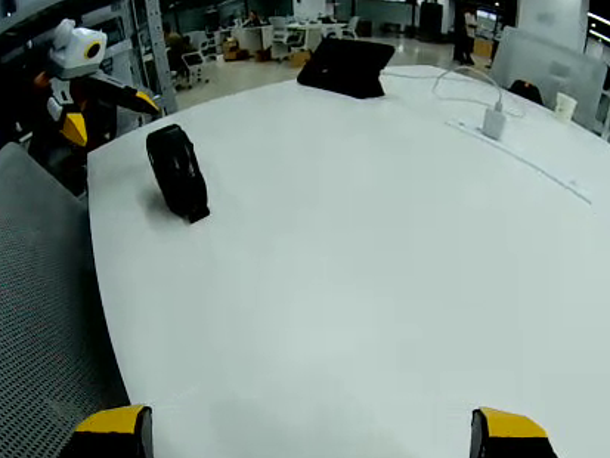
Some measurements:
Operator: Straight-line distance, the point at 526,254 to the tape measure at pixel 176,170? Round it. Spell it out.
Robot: Thirty-seven centimetres.
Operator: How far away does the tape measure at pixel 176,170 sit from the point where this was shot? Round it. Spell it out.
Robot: Thirty-one centimetres.
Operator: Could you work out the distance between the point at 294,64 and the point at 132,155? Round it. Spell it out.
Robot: Three hundred ninety-eight centimetres.
